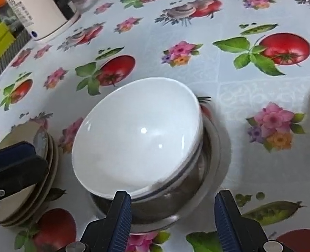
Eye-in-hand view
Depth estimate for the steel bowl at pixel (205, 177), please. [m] 0.204
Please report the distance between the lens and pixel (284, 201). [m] 0.188
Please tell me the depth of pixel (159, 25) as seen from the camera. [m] 0.426
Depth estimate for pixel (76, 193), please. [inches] 11.0
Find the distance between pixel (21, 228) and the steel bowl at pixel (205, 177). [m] 0.240
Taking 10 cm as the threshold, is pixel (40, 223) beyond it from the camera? yes
